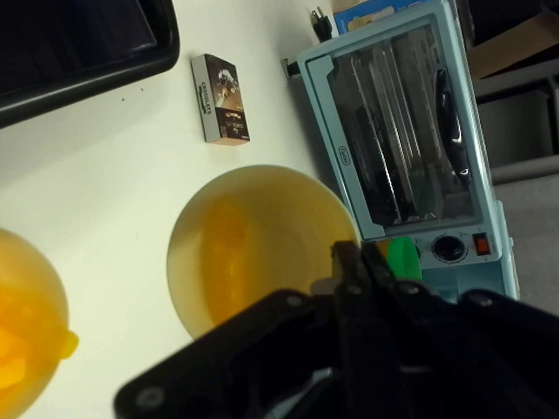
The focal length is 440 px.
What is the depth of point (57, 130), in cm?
25.7
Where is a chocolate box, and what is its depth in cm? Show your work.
Position in the image: (224, 98)
Edges: (210, 54), (228, 143)
Size in the image = √((228 − 210)² + (143 − 54)²) = 91 px
Actual size ≈ 8.0 cm
Distance = focal length × actual size / size in the image = 440 × 8.0 / 91 = 38.7 cm
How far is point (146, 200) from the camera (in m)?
0.312
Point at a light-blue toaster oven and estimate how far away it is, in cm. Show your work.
Position in the image: (402, 136)
Edges: (336, 180), (484, 144)
Size in the image = √((484 − 336)² + (180 − 144)²) = 152 px
Actual size ≈ 18.7 cm
Distance = focal length × actual size / size in the image = 440 × 18.7 / 152 = 54.1 cm
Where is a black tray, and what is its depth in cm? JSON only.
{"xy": [35, 95], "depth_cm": 22.8}
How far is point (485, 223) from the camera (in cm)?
54.4
